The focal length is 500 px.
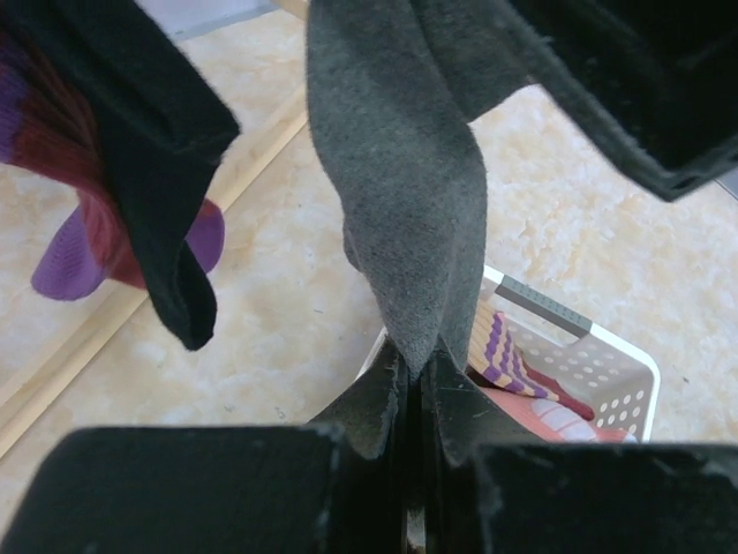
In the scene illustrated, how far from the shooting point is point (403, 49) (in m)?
0.086

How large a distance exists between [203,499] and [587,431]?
1.112 feet

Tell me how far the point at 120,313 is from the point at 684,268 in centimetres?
56.5

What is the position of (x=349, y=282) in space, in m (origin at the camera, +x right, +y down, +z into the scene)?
(-0.016, 0.005, 0.457)

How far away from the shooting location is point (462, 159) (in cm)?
9.8

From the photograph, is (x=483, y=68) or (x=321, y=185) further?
(x=321, y=185)

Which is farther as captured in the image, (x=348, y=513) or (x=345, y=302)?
(x=345, y=302)

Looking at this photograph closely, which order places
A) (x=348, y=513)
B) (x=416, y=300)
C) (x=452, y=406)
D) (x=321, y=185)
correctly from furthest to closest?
(x=321, y=185) > (x=416, y=300) > (x=452, y=406) > (x=348, y=513)

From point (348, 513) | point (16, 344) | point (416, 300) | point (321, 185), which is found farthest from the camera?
point (321, 185)

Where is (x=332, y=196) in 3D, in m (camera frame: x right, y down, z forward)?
(-0.035, -0.079, 0.497)

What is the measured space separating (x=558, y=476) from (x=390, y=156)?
71mm

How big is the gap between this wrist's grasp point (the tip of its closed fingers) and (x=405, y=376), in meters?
0.044

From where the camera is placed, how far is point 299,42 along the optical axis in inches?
23.29

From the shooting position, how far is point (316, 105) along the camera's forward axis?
90 millimetres

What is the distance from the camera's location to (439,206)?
0.097 metres

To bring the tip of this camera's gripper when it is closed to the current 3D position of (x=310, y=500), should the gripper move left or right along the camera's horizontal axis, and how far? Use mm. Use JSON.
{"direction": "left", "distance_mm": 18}

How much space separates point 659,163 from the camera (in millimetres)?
49

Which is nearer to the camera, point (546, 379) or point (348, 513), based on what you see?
point (348, 513)

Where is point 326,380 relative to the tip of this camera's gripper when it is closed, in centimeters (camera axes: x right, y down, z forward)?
(-4.8, 6.5, 26.3)

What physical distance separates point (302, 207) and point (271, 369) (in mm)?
161

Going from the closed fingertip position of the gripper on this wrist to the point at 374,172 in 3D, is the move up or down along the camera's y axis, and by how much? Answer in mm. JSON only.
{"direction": "up", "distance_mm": 39}

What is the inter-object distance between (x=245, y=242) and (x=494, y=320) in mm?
230

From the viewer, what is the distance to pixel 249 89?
54.4 cm

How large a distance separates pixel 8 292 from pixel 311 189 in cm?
25.7

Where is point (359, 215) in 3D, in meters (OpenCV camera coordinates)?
(-0.002, -0.012, 0.099)

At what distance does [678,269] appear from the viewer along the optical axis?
0.528 metres

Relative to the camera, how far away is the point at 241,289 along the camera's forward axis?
0.437 m
